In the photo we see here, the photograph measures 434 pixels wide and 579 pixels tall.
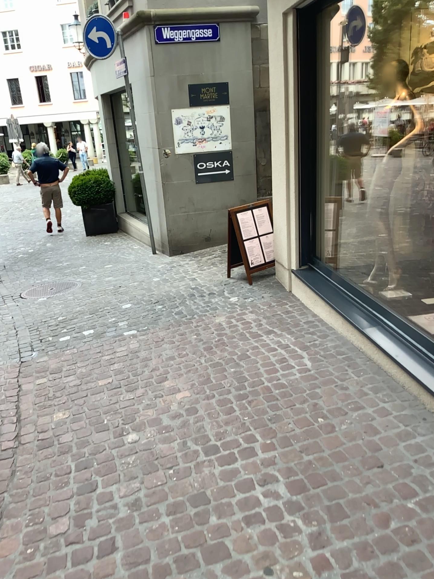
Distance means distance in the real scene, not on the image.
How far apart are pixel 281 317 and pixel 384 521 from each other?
7.99 ft

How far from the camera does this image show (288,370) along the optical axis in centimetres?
330

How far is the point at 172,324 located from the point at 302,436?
211 cm

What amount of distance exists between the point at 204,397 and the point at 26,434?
1089mm

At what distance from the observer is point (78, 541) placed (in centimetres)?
205

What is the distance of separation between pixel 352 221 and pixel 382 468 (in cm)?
276

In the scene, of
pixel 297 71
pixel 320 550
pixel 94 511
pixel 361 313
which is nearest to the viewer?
pixel 320 550

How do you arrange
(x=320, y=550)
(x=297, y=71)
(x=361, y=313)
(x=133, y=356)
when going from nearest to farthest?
1. (x=320, y=550)
2. (x=361, y=313)
3. (x=133, y=356)
4. (x=297, y=71)

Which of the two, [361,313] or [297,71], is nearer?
[361,313]

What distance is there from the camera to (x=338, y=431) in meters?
2.56

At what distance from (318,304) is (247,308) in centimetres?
76

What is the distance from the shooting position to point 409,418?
2604 mm

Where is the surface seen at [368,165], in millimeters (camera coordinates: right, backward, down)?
(1372, -4371, -1128)

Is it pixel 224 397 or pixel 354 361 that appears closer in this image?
pixel 224 397

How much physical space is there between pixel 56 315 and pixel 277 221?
244cm

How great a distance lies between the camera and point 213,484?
2.28 m

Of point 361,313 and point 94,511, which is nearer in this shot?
point 94,511

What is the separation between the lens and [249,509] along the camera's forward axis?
210 centimetres

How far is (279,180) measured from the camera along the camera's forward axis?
4.57m

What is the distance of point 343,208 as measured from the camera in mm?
4492

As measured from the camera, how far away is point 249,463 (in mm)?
2397

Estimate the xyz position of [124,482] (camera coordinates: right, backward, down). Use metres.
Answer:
(-0.45, -2.37, 0.94)

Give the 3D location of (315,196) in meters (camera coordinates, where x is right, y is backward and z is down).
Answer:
(0.92, -4.49, -0.86)
